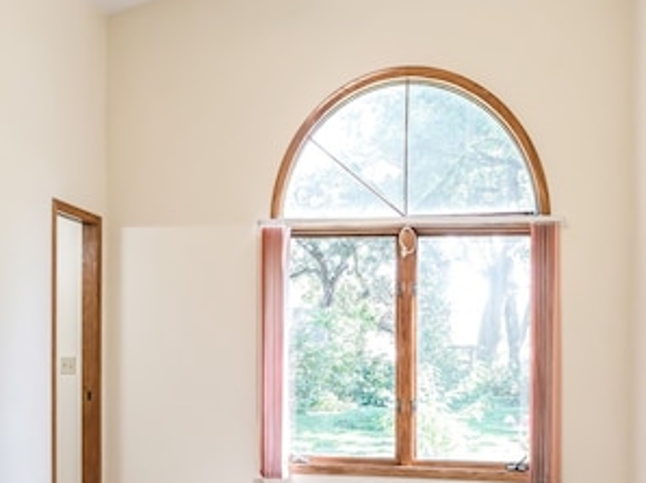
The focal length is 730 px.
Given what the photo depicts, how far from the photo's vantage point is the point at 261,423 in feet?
15.4

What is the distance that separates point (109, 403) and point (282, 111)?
7.53ft

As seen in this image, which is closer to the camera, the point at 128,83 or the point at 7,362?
the point at 7,362

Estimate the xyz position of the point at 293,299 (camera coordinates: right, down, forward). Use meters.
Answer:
(-0.20, 0.41, 4.89)

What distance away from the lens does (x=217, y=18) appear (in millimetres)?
5106

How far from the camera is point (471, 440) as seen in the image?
4.60m

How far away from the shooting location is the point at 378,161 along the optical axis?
488cm

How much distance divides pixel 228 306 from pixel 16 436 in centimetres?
157

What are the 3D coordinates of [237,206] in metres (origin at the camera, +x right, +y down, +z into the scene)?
(-0.58, -0.21, 4.92)

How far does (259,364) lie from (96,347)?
3.68 ft

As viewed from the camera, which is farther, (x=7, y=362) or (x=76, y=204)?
(x=76, y=204)

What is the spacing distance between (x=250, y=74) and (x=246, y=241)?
111 centimetres

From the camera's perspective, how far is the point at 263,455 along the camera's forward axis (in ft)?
15.1

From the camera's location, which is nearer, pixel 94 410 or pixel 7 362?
pixel 7 362

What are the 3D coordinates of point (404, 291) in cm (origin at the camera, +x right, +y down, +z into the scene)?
(52, 34, 475)

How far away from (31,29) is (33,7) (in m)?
0.13

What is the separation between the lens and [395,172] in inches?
191

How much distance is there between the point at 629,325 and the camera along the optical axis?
14.7 ft

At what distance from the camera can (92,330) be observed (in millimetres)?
4843

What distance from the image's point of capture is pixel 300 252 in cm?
493

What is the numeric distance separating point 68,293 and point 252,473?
69.8 inches
